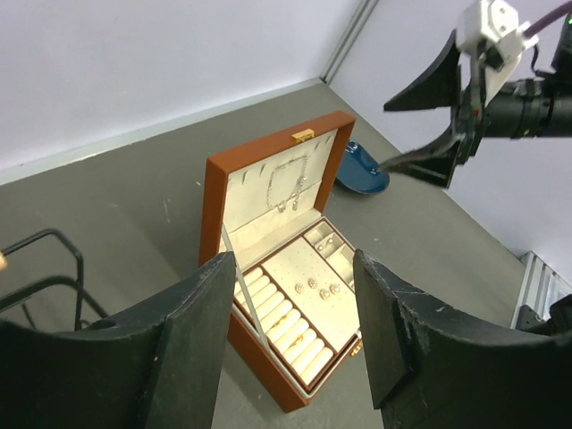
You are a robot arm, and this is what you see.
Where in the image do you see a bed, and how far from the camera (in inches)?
No bed in view, so I can't say.
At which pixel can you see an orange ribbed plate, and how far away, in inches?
The camera can't see the orange ribbed plate from here.
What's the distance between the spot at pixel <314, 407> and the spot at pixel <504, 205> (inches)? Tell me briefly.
About 28.9 inches apart.
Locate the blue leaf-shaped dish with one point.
<362, 174>
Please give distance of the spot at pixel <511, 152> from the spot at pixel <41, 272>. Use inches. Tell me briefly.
Estimated: 37.2 inches.
